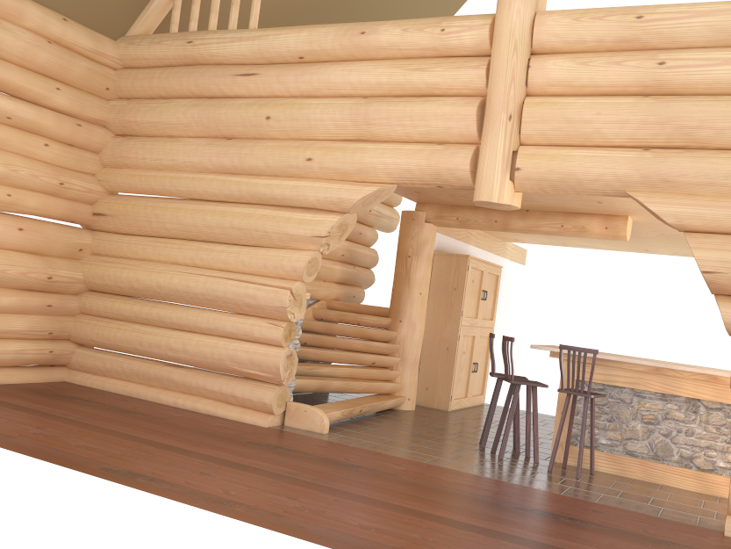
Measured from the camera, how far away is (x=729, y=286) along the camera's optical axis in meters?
6.62

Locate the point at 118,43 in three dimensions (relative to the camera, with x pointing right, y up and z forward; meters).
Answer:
(-3.16, 2.95, 9.91)

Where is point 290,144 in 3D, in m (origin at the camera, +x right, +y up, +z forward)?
(-0.84, 1.44, 8.66)

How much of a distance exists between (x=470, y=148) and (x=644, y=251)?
7730 mm

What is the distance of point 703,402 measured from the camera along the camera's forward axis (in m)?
8.18

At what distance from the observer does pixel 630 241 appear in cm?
1310

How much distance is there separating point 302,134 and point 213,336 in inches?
99.0

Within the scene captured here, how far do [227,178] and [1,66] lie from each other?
2.71 metres

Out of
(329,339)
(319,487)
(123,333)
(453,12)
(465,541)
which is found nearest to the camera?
(465,541)

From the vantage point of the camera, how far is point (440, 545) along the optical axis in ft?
16.4

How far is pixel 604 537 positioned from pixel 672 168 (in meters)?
3.19

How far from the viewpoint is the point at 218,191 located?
9.05m

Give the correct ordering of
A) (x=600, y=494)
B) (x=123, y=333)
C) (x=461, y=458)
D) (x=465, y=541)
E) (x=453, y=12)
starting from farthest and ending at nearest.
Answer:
(x=453, y=12), (x=123, y=333), (x=461, y=458), (x=600, y=494), (x=465, y=541)

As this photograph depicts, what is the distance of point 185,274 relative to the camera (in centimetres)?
903

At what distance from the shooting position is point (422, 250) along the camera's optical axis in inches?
451

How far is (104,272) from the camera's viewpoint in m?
9.54

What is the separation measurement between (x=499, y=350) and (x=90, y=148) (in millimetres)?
9556

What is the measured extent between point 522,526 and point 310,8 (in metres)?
8.73

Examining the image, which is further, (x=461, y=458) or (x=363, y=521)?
(x=461, y=458)

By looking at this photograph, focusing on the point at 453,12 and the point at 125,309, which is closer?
the point at 125,309

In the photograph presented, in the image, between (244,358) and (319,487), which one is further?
(244,358)

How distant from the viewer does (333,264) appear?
38.9ft

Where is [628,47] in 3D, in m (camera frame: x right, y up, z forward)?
(2.41, 2.07, 7.29)
